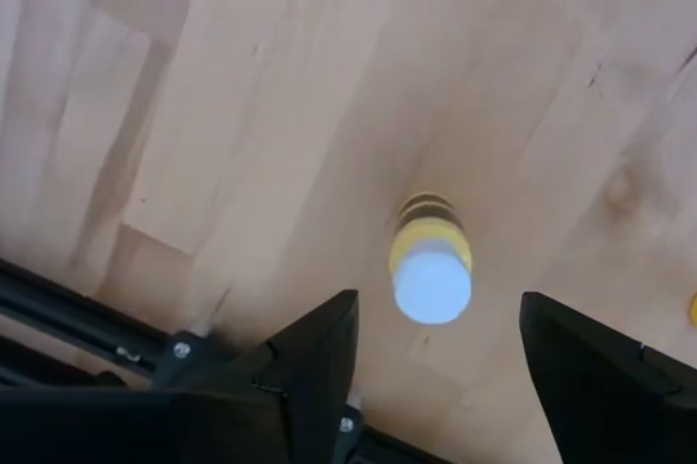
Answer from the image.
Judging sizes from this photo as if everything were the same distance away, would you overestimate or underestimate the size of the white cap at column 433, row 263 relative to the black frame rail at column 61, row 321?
Overestimate

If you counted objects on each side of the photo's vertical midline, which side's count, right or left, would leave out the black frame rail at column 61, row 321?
Right

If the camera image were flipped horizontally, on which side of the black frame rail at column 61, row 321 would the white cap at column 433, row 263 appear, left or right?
Left

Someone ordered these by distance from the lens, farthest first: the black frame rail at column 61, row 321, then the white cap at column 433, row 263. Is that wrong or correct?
Correct

